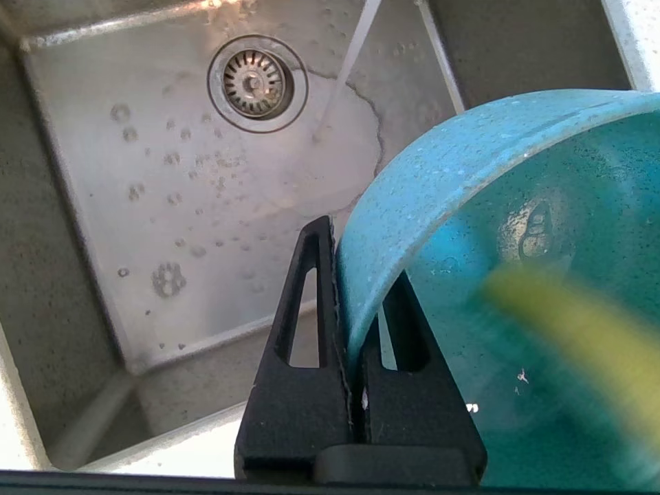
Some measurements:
- How far does the strainer drain at pixel column 256, row 82 lie from the point of view of this shot (millimeters)?
- Around 541 millimeters
- Camera-to-spot at pixel column 557, row 379 range (millimeters)?
- Around 170 millimeters
- For this image, determine the depth of the spot at pixel column 450, row 271. Measure in millimeters.
- Around 173 millimeters
- From the camera, how far is the spot at pixel column 606, row 275 (millimeters)?
- Around 166 millimeters
- Give the depth of the spot at pixel column 551, row 69 relative to the camera. Measure in millimeters.
- Around 471 millimeters
- What's the depth of the spot at pixel column 647, row 261 in this frame (millimeters)?
- Around 158 millimeters
